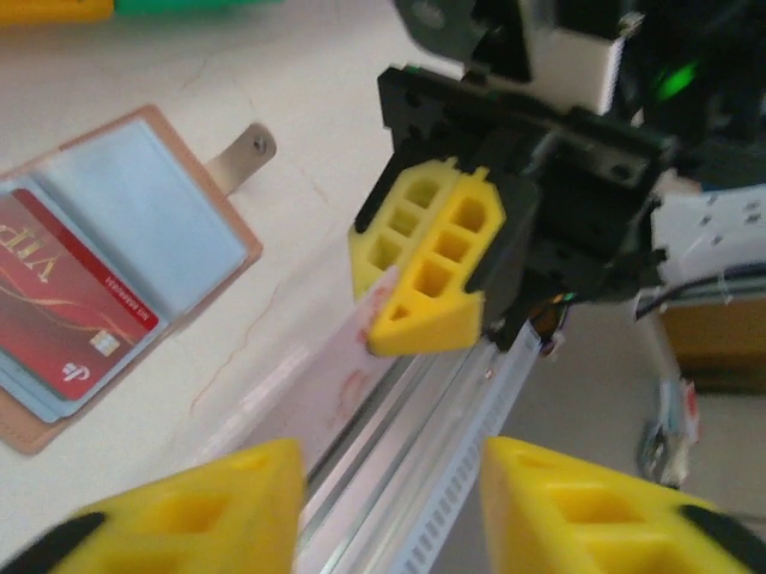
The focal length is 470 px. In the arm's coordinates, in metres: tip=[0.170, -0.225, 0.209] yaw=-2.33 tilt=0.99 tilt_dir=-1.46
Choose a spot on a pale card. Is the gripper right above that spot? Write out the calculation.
Pale card: at (338, 383)
Spot straight below the gripper: (117, 428)
Gap right in the picture ≈ 0.022 m
Gap up in the picture ≈ 0.018 m
Picture right, in the arm's axes = (cos(yaw), sin(yaw)) = (cos(-2.33), sin(-2.33)) = (-0.688, -0.725)
Picture up, in the arm's axes = (-sin(yaw), cos(yaw)) = (0.725, -0.688)
Move = gap right · picture right + gap up · picture up = 0.022 · (-0.688, -0.725) + 0.018 · (0.725, -0.688) = (-0.002, -0.028) m
Goal = tip + move = (0.170, -0.225) + (-0.002, -0.028) = (0.168, -0.253) m
Length of the move = √((-0.002)² + (-0.028)²) = 0.028 m
Lined up (within 0.02 m)? 0.028 ≥ 0.02, so no
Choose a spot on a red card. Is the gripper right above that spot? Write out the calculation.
Red card: at (67, 306)
Spot straight below the gripper: (117, 428)
Gap right in the picture ≈ -0.031 m
Gap up in the picture ≈ 0.056 m
Picture right, in the arm's axes = (cos(yaw), sin(yaw)) = (cos(-2.33), sin(-2.33)) = (-0.688, -0.725)
Picture up, in the arm's axes = (-sin(yaw), cos(yaw)) = (0.725, -0.688)
Move = gap right · picture right + gap up · picture up = -0.031 · (-0.688, -0.725) + 0.056 · (0.725, -0.688) = (0.062, -0.016) m
Goal = tip + move = (0.170, -0.225) + (0.062, -0.016) = (0.232, -0.241) m
Length of the move = √(0.062² + (-0.016)²) = 0.064 m
Lined up (within 0.02 m)? 0.064 ≥ 0.02, so no
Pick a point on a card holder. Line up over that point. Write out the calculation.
Card holder: at (181, 229)
Spot straight below the gripper: (117, 428)
Gap right in the picture ≈ 0.016 m
Gap up in the picture ≈ 0.105 m
Picture right, in the arm's axes = (cos(yaw), sin(yaw)) = (cos(-2.33), sin(-2.33)) = (-0.688, -0.725)
Picture up, in the arm's axes = (-sin(yaw), cos(yaw)) = (0.725, -0.688)
Move = gap right · picture right + gap up · picture up = 0.016 · (-0.688, -0.725) + 0.105 · (0.725, -0.688) = (0.065, -0.084) m
Goal = tip + move = (0.170, -0.225) + (0.065, -0.084) = (0.235, -0.309) m
Length of the move = √(0.065² + (-0.084)²) = 0.106 m
Lined up before moving (within 0.02 m)? 0.106 ≥ 0.02, so no
